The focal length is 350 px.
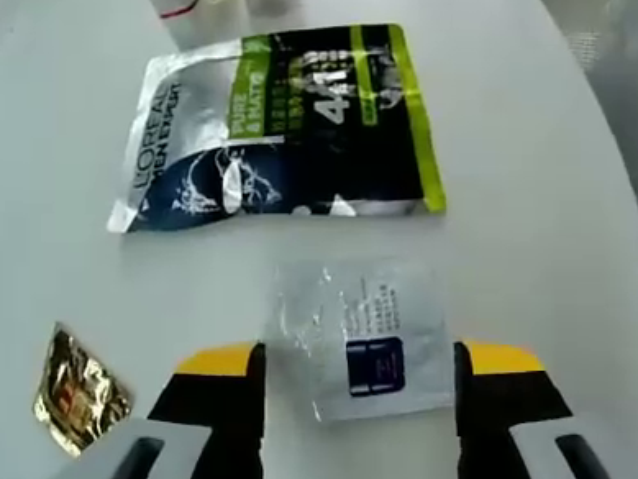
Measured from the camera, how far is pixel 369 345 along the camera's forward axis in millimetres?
130

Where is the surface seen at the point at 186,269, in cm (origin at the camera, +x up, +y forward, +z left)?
(-1.4, 14.6, 5.9)

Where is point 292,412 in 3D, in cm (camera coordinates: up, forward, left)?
(-6.9, 12.6, 1.1)

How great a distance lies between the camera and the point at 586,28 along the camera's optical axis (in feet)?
0.550

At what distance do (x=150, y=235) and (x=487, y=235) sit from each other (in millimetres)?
154

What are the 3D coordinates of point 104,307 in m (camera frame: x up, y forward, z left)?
(-0.036, 0.145, 0.105)

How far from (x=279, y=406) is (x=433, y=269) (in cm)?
8.3

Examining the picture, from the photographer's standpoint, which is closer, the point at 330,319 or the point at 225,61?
the point at 330,319

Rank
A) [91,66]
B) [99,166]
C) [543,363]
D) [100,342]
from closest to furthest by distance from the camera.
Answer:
[543,363], [100,342], [99,166], [91,66]

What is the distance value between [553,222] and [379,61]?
0.398 feet

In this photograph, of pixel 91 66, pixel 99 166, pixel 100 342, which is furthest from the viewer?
pixel 91 66

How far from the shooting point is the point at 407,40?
172mm

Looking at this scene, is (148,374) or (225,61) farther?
(225,61)

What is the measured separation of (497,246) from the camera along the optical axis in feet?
0.445

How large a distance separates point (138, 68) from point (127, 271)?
0.445 feet

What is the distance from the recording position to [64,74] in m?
0.200

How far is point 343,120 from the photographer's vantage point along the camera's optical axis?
0.155 meters

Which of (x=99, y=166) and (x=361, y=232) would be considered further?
(x=99, y=166)

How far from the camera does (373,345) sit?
130 mm

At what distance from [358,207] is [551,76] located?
0.149 m

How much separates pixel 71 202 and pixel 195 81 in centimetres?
10.2

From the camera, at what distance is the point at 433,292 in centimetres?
13.4

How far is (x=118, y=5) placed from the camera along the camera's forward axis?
22.0 cm
